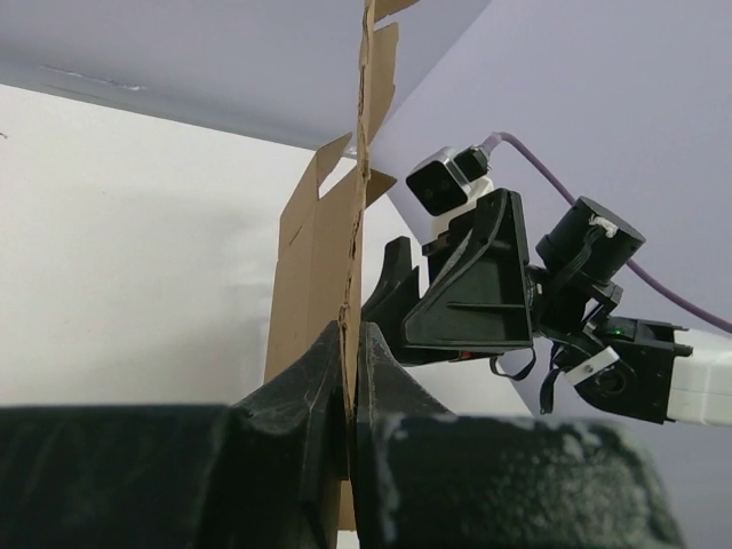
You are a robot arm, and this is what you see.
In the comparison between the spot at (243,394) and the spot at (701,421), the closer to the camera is the spot at (701,421).
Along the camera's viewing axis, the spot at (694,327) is 0.580m out.
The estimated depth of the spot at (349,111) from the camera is 0.793m.
